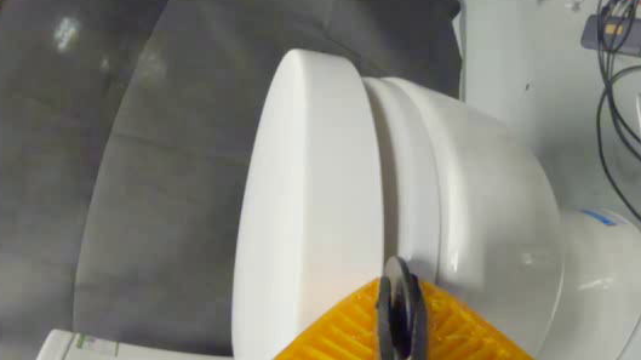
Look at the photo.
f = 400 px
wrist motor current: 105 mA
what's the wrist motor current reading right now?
the wrist motor current is 105 mA.
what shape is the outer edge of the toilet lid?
curved and rounded
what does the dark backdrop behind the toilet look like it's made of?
it looks like it's made of fabric.
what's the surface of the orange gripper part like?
it has raised ridges running across it.
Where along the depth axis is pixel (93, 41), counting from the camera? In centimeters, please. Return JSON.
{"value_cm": 58.2}
